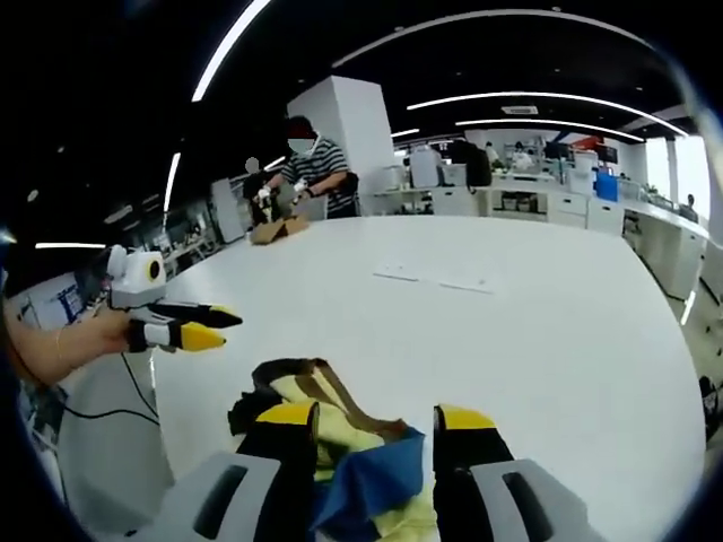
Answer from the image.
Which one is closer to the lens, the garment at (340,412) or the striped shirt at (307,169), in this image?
garment
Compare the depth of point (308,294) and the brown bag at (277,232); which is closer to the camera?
point (308,294)
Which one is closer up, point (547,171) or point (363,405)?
point (363,405)
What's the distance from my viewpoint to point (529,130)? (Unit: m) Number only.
3.758
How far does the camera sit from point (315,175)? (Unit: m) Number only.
1.427
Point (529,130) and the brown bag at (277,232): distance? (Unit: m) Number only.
6.061
